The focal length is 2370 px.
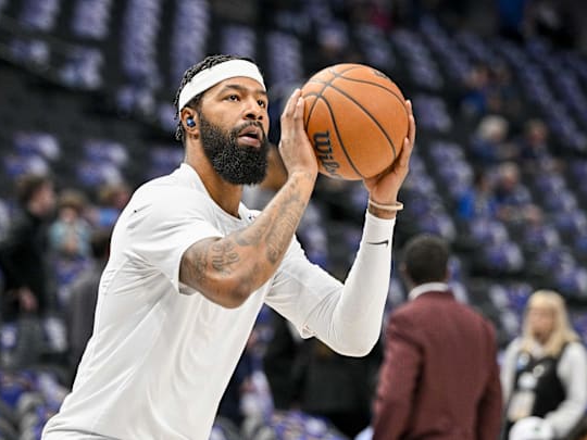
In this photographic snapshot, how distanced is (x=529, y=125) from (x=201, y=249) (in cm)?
3084

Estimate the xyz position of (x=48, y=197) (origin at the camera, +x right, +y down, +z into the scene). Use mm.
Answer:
(-1689, -157, 16348)

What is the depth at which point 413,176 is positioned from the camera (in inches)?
1190

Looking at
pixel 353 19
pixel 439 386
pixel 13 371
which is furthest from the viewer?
pixel 353 19

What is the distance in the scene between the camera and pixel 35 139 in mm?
24429

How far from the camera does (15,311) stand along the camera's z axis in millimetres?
17303

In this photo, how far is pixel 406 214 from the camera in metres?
27.5

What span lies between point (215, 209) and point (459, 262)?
67.0 feet

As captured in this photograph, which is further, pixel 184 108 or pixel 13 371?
pixel 13 371

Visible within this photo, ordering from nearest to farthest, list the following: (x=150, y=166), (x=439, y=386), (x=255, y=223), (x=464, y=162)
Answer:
(x=255, y=223), (x=439, y=386), (x=150, y=166), (x=464, y=162)

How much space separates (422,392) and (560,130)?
28436mm

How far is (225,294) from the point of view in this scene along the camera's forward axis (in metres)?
5.43

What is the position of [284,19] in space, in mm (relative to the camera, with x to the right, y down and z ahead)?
(-151, -3285, 38751)

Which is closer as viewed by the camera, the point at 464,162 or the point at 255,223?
the point at 255,223

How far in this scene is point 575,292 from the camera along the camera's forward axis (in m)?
27.4

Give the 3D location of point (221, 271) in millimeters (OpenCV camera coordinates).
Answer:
(-165, 117, 5426)

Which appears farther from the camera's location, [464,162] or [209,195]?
[464,162]

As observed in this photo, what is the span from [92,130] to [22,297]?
1045 centimetres

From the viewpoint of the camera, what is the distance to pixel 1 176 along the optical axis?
2243 centimetres

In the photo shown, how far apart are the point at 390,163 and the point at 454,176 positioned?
82.4ft

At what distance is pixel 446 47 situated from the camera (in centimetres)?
4102

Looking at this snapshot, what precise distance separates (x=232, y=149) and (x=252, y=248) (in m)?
0.68

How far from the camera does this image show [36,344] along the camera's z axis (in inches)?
642
